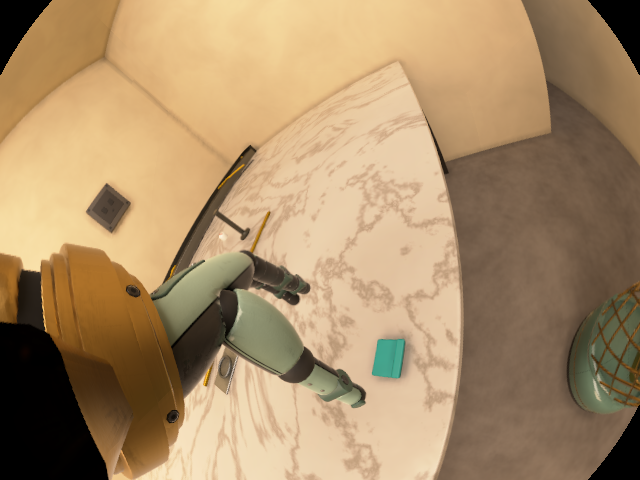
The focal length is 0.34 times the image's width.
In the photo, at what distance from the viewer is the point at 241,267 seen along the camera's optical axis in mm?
94

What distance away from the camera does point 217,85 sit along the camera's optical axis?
42.58 inches

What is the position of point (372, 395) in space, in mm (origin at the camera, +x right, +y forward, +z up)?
(53, 176, -158)

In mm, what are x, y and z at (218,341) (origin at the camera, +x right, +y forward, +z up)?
(-32, 58, -32)

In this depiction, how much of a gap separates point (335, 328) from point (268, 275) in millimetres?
162

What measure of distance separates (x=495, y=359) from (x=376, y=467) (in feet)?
2.533

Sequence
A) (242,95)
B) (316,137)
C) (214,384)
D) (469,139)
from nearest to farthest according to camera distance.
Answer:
1. (214,384)
2. (316,137)
3. (469,139)
4. (242,95)

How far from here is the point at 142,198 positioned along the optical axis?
1106mm

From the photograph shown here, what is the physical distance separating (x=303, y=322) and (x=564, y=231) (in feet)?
3.785

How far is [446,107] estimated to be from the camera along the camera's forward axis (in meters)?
0.927

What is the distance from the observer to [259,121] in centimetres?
130.9

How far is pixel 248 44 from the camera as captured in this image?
2.733ft

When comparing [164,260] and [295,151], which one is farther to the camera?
[164,260]

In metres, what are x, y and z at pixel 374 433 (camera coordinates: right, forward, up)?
(0.053, 0.148, -0.189)

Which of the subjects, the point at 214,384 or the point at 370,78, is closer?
the point at 214,384

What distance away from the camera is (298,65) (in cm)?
93.5

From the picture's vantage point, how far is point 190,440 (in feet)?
0.902

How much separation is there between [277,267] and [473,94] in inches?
53.89

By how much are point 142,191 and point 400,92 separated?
1.579 metres

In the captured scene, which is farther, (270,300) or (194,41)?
(194,41)

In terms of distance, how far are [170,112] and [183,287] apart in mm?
2022

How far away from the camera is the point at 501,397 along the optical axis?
1.420 feet

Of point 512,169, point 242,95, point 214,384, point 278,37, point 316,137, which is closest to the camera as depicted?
point 214,384
